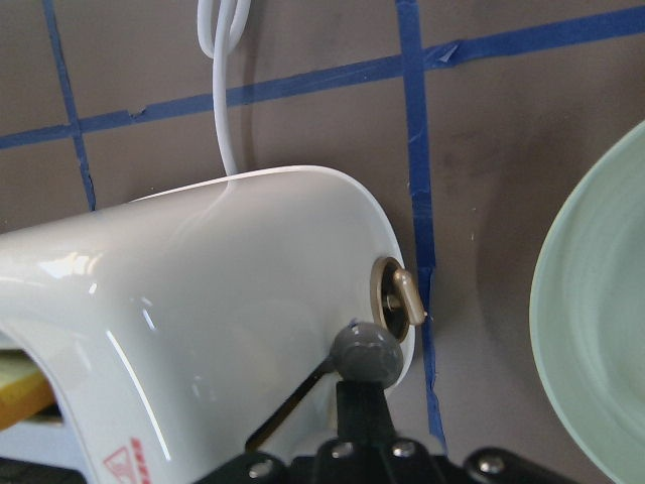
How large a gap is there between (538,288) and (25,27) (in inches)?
14.63

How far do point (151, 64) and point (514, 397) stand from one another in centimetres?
28.5

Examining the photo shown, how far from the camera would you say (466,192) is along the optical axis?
226 mm

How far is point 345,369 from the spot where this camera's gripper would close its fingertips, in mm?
16

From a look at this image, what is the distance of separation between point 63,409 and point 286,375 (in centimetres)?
6.3

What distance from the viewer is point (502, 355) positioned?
240mm

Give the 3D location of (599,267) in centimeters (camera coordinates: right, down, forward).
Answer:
(11.8, 1.3, 20.3)

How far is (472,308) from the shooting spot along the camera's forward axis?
0.240 metres

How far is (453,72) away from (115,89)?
219 mm

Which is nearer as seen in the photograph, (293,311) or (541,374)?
(293,311)

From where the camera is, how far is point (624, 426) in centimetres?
21.3

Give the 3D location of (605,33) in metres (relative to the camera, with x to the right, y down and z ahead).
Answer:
(0.111, -0.083, 0.186)

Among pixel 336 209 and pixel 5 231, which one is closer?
pixel 336 209

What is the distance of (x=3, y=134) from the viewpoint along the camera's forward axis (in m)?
0.370

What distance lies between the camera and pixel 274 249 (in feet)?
0.529

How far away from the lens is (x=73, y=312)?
0.397ft

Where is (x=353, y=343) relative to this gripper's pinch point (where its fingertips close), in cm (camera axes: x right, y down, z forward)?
(-0.2, -2.4, 0.2)

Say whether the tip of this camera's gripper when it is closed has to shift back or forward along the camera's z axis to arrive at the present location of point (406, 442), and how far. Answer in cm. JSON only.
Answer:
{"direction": "back", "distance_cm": 4.5}

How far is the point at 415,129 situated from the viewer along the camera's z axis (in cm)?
22.9

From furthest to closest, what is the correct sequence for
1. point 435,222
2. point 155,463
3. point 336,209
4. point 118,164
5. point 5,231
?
point 5,231 > point 118,164 > point 435,222 > point 336,209 > point 155,463

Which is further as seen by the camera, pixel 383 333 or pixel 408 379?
pixel 408 379

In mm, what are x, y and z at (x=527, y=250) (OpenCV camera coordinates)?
(95, 6, 221)

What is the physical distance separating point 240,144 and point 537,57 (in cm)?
16.2

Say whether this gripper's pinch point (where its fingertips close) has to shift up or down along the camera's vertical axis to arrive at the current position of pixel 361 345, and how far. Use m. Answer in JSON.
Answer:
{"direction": "up", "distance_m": 0.023}

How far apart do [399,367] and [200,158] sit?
192 mm

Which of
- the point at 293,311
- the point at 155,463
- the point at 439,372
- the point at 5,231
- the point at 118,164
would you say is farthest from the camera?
the point at 5,231

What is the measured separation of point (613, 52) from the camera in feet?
0.612
